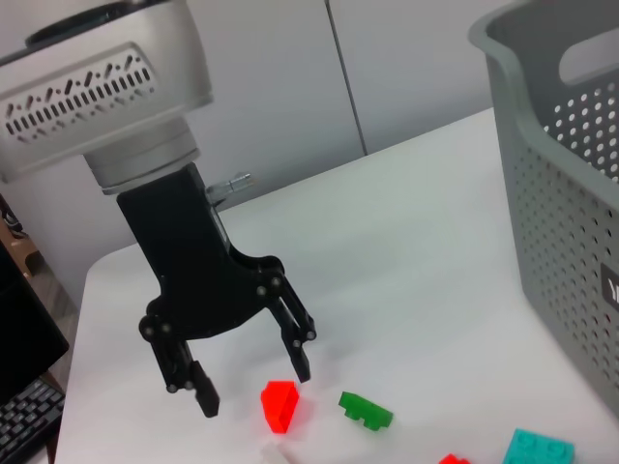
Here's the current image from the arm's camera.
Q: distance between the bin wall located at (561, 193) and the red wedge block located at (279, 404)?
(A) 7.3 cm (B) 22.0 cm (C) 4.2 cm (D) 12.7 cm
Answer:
(B)
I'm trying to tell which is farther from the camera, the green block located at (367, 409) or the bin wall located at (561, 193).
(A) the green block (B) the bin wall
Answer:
(A)
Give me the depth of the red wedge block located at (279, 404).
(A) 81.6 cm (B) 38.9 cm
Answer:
(B)
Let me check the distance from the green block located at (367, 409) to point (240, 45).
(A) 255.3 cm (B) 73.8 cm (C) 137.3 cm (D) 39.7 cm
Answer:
(D)
